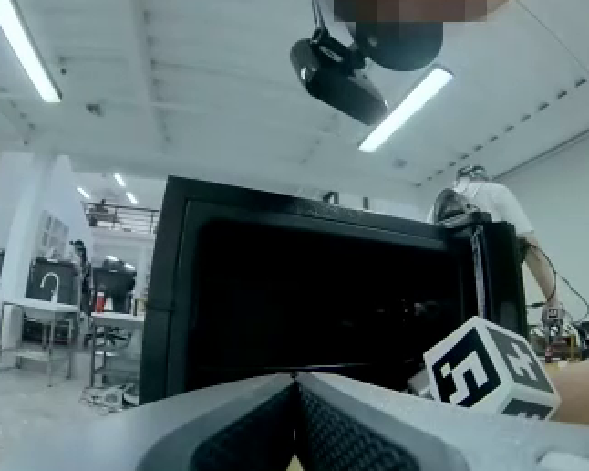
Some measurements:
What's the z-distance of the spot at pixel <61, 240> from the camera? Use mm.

Estimated at 3820 mm.

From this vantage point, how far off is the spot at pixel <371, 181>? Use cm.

It's about 388.8 cm away.

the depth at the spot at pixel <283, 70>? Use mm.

That's 2143 mm.

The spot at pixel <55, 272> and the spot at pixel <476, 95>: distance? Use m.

I get 4.849 m.

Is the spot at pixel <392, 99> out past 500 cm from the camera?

No

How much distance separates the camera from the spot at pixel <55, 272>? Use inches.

Roughly 100.4 in from the viewpoint.

